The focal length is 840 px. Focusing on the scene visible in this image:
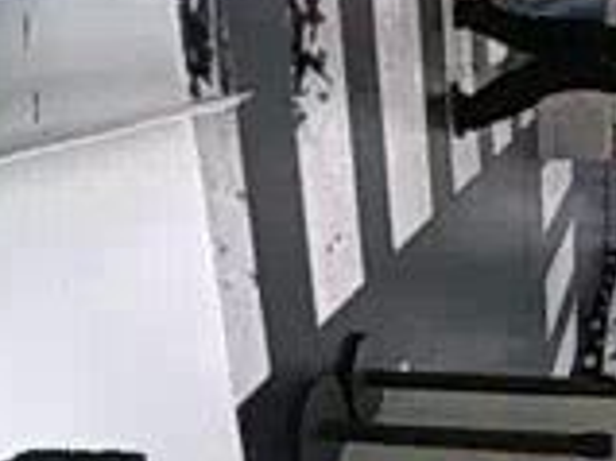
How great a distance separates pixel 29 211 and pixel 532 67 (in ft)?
12.358

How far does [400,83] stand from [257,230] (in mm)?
1275

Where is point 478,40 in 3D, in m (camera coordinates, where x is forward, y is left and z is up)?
(4.438, -0.923, 1.027)

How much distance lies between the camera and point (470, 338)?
441.3cm

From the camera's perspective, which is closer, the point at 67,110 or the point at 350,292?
the point at 67,110

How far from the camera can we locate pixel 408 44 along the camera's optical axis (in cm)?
337.9

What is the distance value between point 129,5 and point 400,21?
2.881 metres

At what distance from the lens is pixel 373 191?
3033mm

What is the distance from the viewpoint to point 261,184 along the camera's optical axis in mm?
2270

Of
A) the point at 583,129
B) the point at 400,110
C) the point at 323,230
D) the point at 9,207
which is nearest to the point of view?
the point at 9,207

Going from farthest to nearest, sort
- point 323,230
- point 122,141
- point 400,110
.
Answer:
1. point 400,110
2. point 323,230
3. point 122,141

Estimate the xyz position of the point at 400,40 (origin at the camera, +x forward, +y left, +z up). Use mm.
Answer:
(3277, -372, 746)

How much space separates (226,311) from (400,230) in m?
1.333

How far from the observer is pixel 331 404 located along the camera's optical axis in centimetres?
258.3

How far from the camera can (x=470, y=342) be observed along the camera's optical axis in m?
4.414

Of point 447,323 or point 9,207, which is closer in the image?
point 9,207

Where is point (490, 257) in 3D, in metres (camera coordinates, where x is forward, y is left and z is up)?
(4.773, -1.059, -0.158)

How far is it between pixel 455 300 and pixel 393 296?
36.48 inches

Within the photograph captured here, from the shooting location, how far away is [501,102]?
3998mm

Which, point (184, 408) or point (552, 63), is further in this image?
point (552, 63)

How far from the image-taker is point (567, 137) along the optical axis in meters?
6.327

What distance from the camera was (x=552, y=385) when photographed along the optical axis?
264.8 centimetres

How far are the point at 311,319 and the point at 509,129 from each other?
10.302 feet
